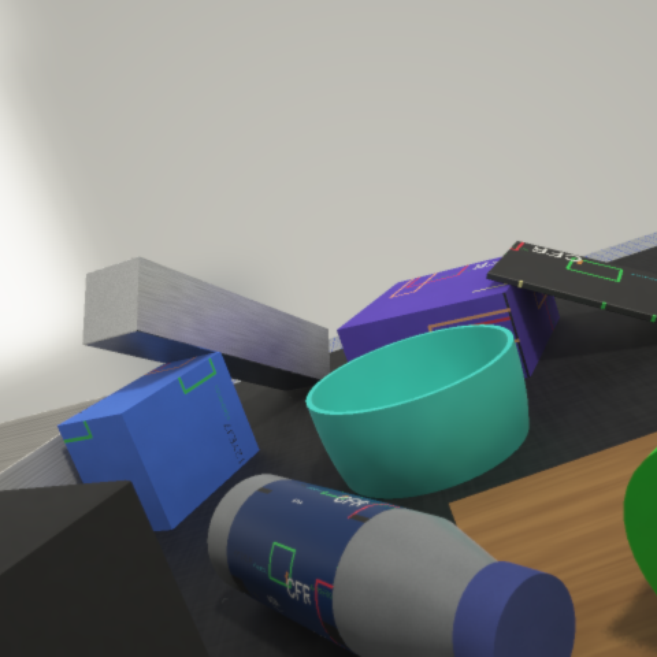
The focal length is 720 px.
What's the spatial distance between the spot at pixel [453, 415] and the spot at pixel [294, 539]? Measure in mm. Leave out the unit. 99
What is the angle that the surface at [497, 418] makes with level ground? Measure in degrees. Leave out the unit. 84
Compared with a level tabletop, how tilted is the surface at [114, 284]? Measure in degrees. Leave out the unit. 58
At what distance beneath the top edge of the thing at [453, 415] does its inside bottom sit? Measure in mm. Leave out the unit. 40
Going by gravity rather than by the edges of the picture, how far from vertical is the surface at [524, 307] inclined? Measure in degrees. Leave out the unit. 0
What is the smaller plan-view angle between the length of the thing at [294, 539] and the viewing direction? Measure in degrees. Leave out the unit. 33
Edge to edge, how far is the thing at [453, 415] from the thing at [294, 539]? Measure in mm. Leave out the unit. 34
